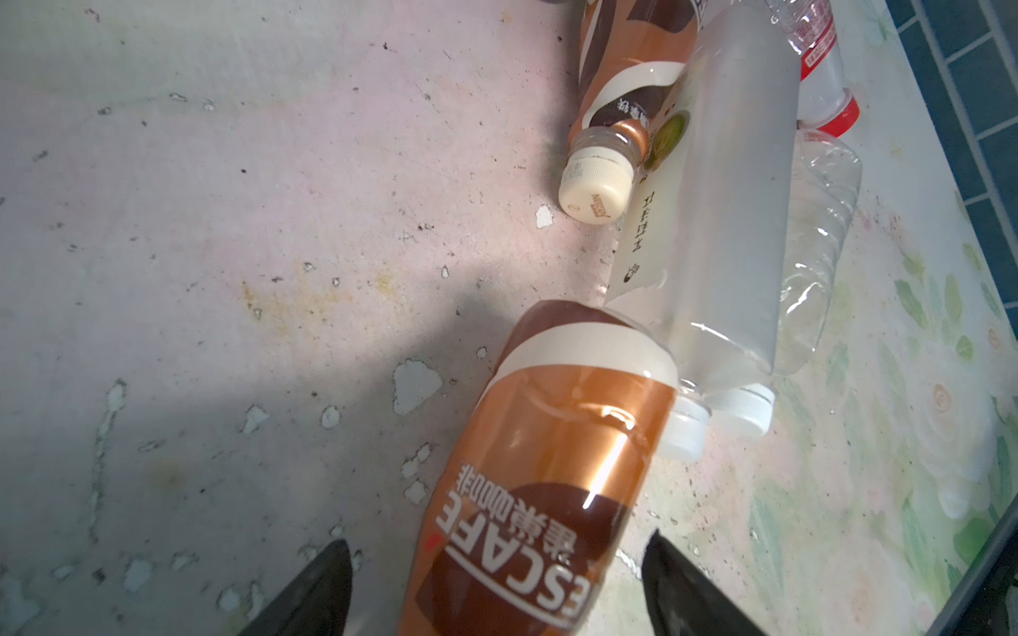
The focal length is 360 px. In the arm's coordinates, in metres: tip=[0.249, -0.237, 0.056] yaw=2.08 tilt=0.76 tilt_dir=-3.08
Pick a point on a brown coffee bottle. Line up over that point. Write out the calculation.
Brown coffee bottle: pixel (550, 468)
Going straight down, the gripper lands at: (492, 554)
Error right in the image ≈ 0.012 m
Error up in the image ≈ 0.021 m
Image right, in the arm's axes = (cos(yaw), sin(yaw)) = (cos(2.08), sin(2.08)) = (-0.487, 0.873)
Image up, in the arm's axes = (-sin(yaw), cos(yaw)) = (-0.873, -0.487)
Move = error right × image right + error up × image up = 0.012 × (-0.487, 0.873) + 0.021 × (-0.873, -0.487) = (-0.024, 0.000) m
Target = tip + move = (0.249, -0.237) + (-0.024, 0.000) = (0.225, -0.237) m
Length of the move = √((-0.024)² + 0.000²) = 0.024 m
Lined up before moving (within 0.02 m)? 0.024 ≥ 0.02, so no
